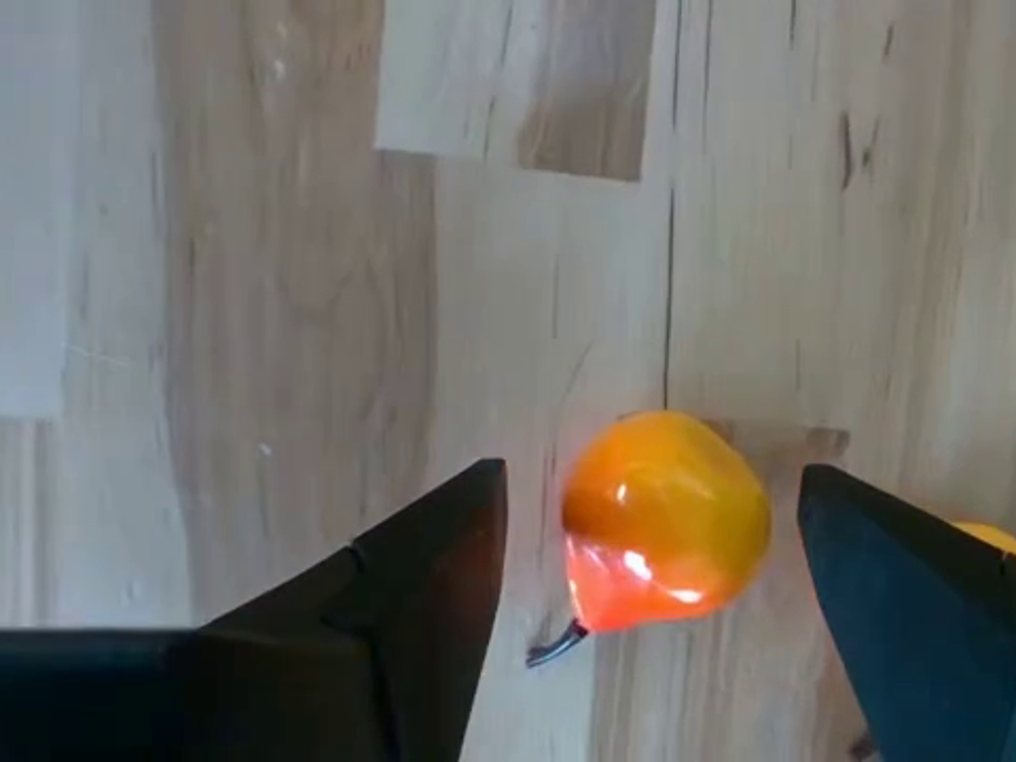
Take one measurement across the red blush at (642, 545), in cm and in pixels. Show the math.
Physical size ~ 2.8 cm
Endpoints: (566, 529), (756, 570)
Apparent size = sqrt((756 - 566)**2 + (570 - 529)**2) = 194 px
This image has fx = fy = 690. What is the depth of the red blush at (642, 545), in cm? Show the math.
Depth = focal length * physical size / apparent size = 690 * 2.8 / 194 = 10.0 cm
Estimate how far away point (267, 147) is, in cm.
10.5
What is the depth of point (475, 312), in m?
0.111
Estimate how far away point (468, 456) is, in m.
0.113
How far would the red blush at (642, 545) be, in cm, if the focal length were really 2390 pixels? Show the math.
Depth = focal length * physical size / apparent size = 2390 * 2.8 / 194 = 34.5 cm
